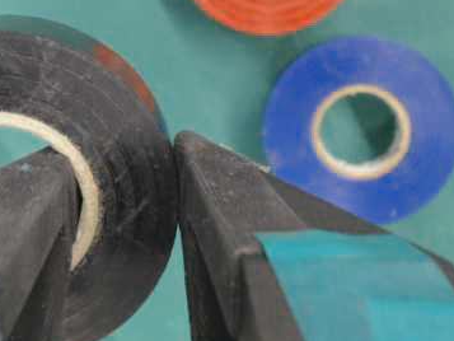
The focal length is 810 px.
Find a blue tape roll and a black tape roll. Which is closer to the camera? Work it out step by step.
Blue tape roll: at (383, 190), depth ≈ 32.0 cm
Black tape roll: at (36, 75), depth ≈ 13.8 cm
Compare the depths: 13.8 < 32.0
Answer: black tape roll
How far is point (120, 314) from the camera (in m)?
0.153
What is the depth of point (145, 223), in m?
0.148
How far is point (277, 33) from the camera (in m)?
0.322
